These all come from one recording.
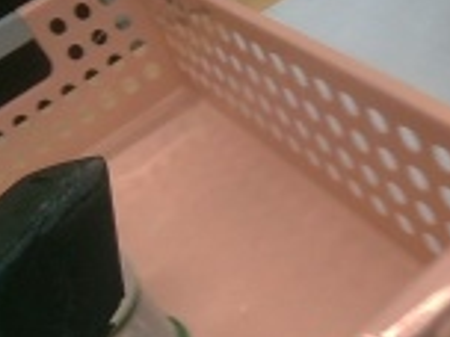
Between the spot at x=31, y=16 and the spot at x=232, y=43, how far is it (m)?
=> ~0.124 meters
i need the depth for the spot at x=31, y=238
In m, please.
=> ~0.082 meters
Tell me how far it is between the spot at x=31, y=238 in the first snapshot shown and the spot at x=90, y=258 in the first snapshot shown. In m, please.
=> ~0.016 meters
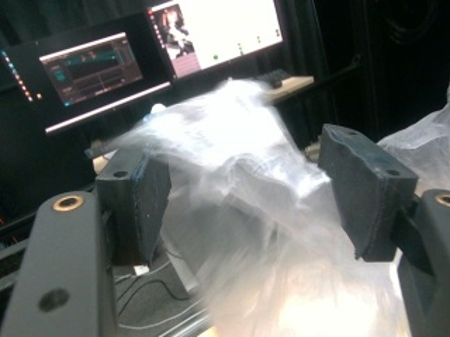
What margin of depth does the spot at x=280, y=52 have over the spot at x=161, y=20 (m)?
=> ~0.225 meters
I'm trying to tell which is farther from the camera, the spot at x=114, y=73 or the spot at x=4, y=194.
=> the spot at x=4, y=194
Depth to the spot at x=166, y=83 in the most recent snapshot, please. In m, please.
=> ~1.499 meters
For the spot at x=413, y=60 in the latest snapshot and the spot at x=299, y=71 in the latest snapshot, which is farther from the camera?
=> the spot at x=299, y=71 in the latest snapshot
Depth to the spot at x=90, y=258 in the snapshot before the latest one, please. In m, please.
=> ~0.097 meters
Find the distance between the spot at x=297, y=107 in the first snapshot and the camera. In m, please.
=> ~0.256 meters
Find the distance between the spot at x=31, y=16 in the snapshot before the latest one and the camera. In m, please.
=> ~0.351 meters
